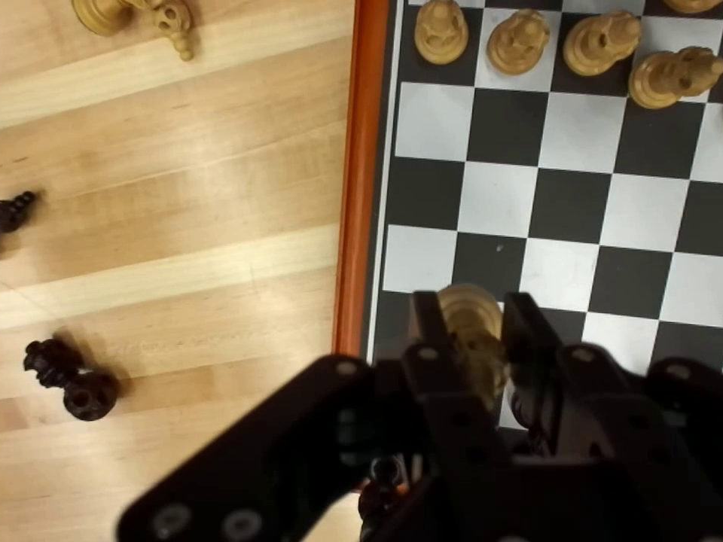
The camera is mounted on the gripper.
**In this image, is the spot at 666,409 over 58 mm away from the camera? Reply YES or NO.**
YES

**In this image, is the spot at 153,248 over 200 mm away from the camera? Reply YES or NO.**
YES

**In this image, is the spot at 716,100 over 200 mm away from the camera? Reply YES or NO.**
YES

**In this image, is the spot at 429,245 over 200 mm away from the camera? Reply YES or NO.**
YES

**In this image, is the spot at 240,67 over 800 mm away from the camera? Reply YES or NO.**
NO

